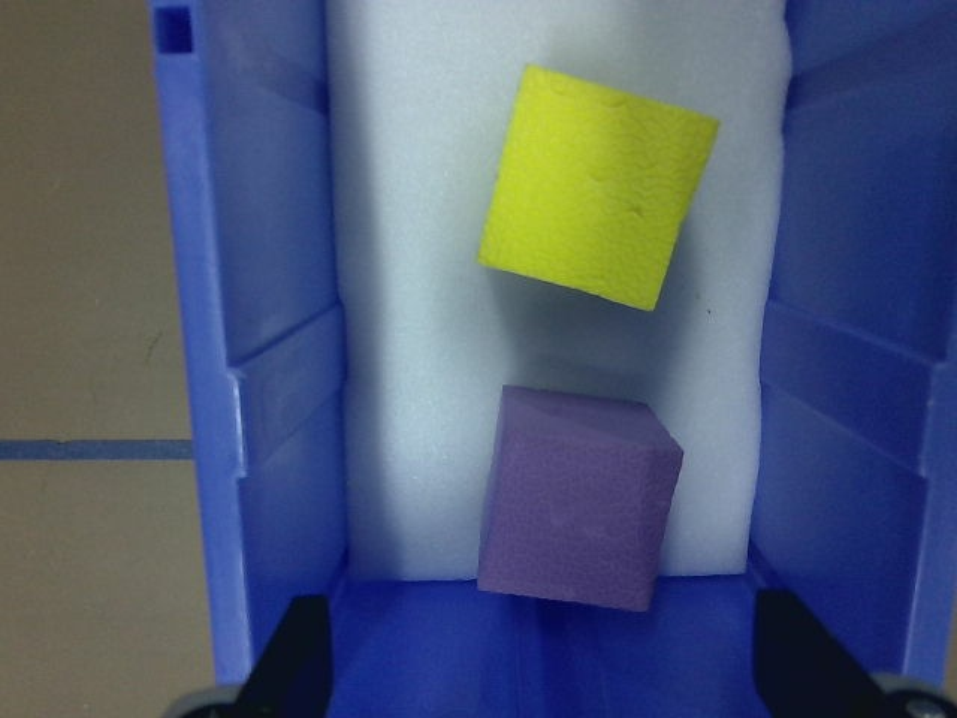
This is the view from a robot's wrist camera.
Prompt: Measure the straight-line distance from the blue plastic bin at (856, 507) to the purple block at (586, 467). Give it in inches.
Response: Approx. 3.3 inches.

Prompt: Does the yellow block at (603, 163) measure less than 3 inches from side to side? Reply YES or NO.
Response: YES.

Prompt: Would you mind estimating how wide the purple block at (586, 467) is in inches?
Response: Approx. 2.4 inches.

